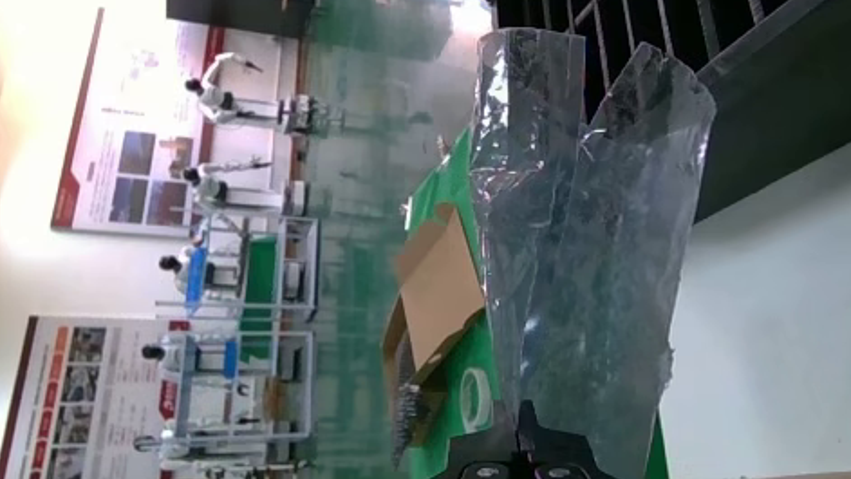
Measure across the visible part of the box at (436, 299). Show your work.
Actual size ≈ 43.8 cm
Edge pixels: (416, 444), (450, 204)
Size in pixels = √((450 − 416)² + (444 − 204)²) = 242 px
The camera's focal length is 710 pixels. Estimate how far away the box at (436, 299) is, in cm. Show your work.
Depth = focal length × actual size ÷ size in pixels = 710 × 43.8 ÷ 242 = 128.5 cm
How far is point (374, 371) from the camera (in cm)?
452.6
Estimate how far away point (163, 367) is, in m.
6.25
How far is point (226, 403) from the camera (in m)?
6.33
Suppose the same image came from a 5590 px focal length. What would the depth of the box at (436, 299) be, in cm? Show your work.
Depth = focal length × actual size ÷ size in pixels = 5590 × 43.8 ÷ 242 = 1011.7 cm
